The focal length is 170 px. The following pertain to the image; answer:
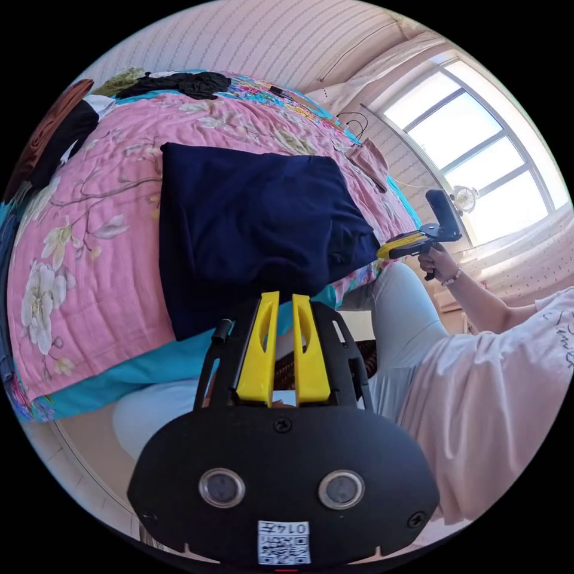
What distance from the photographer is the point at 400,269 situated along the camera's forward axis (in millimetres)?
453

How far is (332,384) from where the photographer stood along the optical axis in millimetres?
64

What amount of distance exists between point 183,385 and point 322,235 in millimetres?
320

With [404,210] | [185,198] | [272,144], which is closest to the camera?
[185,198]

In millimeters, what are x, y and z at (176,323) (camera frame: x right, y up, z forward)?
(-119, -32, 155)

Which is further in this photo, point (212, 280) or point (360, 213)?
point (360, 213)

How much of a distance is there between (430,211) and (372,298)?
1.428m

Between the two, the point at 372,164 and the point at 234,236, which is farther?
the point at 372,164

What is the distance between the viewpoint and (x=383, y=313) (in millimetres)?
390

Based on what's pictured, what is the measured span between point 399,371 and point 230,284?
0.308 meters

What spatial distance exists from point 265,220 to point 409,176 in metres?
1.762

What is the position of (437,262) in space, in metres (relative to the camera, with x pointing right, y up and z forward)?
(0.288, 0.058, 0.246)

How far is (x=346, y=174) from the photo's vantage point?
457 mm

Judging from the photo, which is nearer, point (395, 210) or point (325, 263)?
point (325, 263)

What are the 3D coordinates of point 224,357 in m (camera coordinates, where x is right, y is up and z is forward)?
(-0.030, -0.030, 0.072)

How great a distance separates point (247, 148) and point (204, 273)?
0.326m

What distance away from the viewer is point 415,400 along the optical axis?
7.10 inches

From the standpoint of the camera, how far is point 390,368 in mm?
261

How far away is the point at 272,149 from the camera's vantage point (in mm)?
346

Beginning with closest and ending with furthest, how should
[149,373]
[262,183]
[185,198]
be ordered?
[149,373] < [185,198] < [262,183]

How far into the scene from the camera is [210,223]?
195 mm

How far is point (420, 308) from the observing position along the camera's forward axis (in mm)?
336

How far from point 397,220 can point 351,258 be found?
46.2 cm
